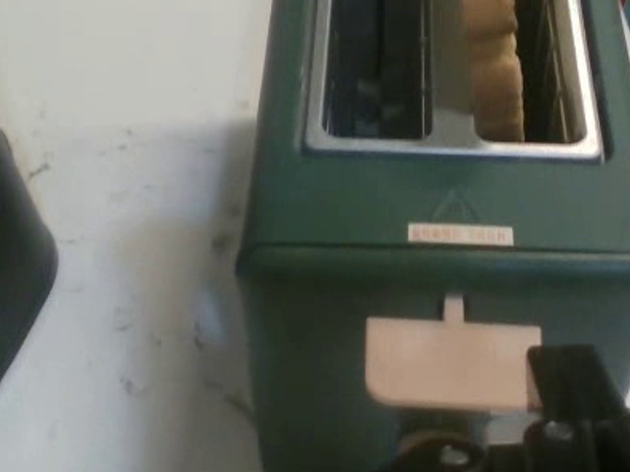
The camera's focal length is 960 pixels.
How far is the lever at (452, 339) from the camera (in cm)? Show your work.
True size ≈ 3.4 cm
Opposite edges: (449, 410), (455, 297)
Apparent size = sqrt((455 - 449)^2 + (410 - 297)^2) = 113 px
Distance from the camera = focal length * true size / apparent size = 960 * 3.4 / 113 = 28.9 cm
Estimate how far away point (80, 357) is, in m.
0.426
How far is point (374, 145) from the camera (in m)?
0.296
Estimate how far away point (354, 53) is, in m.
0.430
